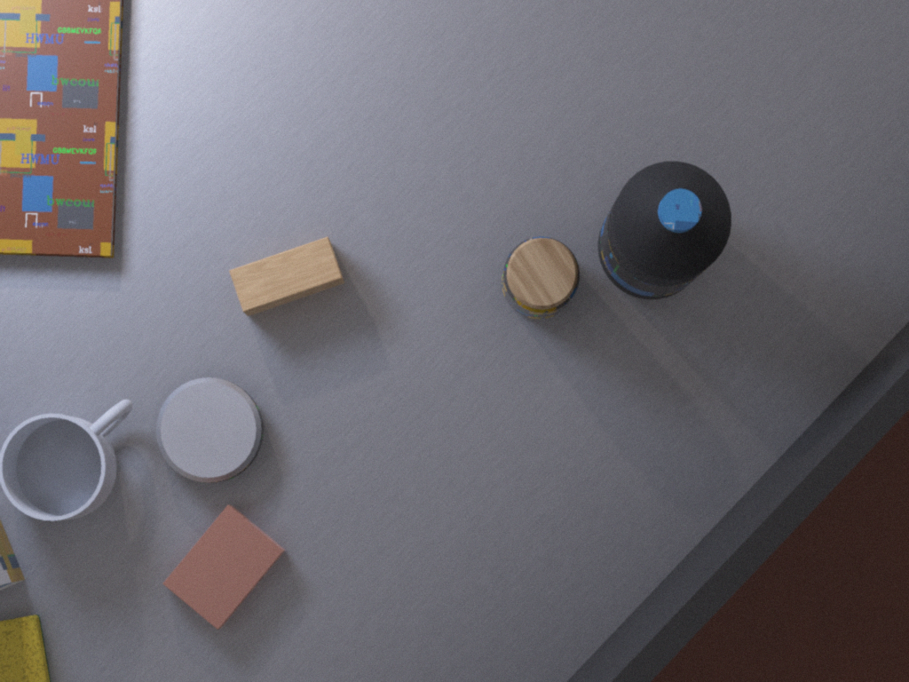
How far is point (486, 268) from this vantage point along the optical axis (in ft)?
7.92

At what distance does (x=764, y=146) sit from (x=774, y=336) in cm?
15.6

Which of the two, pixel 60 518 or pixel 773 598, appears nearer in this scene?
pixel 60 518

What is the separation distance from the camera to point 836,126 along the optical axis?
242.2 centimetres

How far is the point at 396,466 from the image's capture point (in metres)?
2.41

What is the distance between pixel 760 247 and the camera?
95.13 inches

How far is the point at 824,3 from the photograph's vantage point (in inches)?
95.55

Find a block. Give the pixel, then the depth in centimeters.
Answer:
(224,567), 237.1 centimeters

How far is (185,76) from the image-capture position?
2.42 metres

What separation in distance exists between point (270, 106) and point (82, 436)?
31.1cm

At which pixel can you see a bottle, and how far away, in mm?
(664, 230), 2131 mm

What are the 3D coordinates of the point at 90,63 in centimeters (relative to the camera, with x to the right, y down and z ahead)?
(-29.7, -22.6, 240.0)

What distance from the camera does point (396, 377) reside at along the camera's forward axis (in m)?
2.41

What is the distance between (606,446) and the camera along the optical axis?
240.8 centimetres

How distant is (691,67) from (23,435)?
623 mm

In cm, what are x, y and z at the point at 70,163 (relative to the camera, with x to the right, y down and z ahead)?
(-31.3, -14.4, 239.6)

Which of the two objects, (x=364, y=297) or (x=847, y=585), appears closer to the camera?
(x=364, y=297)

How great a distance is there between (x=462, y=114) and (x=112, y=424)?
1.257 feet
